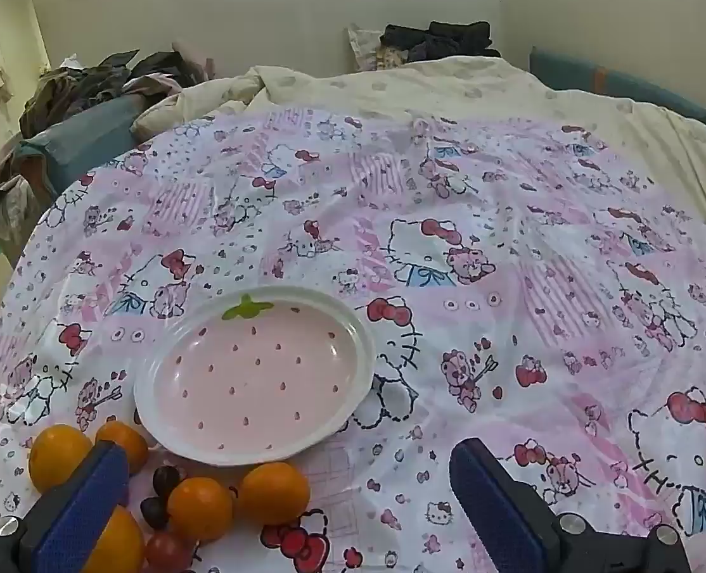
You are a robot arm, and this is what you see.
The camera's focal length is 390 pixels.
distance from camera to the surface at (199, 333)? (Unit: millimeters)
350 mm
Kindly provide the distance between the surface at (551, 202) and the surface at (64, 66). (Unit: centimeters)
133.2 cm
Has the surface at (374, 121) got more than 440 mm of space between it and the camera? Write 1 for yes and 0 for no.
1
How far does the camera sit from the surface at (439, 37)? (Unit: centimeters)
135.1 cm
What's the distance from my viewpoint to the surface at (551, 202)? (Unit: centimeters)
51.5 cm
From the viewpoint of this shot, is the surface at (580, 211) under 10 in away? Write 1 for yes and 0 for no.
0
